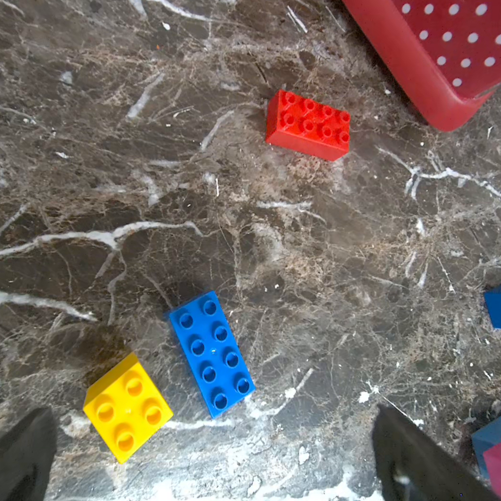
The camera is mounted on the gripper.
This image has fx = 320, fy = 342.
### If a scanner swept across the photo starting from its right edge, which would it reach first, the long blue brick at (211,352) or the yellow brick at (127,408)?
The long blue brick.

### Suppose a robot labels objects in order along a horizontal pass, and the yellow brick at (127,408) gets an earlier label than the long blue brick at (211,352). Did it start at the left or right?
Left.

